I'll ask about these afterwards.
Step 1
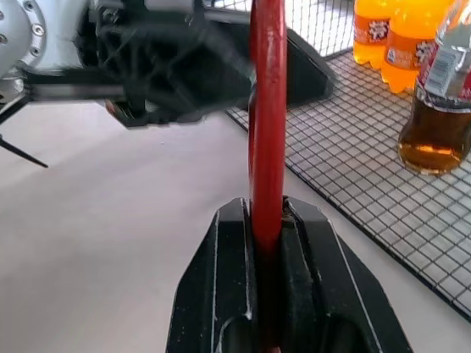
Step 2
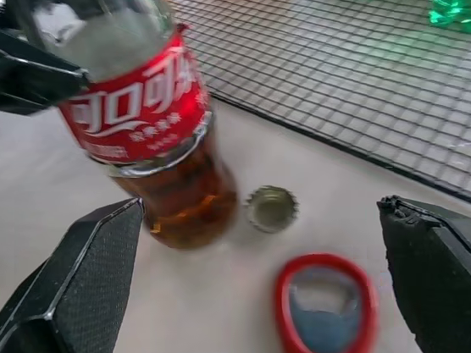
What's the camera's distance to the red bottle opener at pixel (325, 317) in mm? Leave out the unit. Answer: 144
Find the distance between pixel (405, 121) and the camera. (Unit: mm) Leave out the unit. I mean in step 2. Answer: 210
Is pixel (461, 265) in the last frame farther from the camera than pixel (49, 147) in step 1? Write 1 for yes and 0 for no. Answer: 0
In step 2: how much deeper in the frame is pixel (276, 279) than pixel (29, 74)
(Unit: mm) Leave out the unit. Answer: 67
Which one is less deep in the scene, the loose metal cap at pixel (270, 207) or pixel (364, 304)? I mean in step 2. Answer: pixel (364, 304)
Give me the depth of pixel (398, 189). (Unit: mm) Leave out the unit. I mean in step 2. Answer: 181
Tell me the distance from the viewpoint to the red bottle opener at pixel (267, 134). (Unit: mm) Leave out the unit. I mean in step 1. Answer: 68
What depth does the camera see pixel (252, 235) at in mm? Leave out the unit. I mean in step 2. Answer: 177
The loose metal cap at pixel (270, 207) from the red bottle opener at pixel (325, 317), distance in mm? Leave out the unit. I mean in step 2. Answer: 61
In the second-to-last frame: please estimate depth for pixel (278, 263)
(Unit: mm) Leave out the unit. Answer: 71
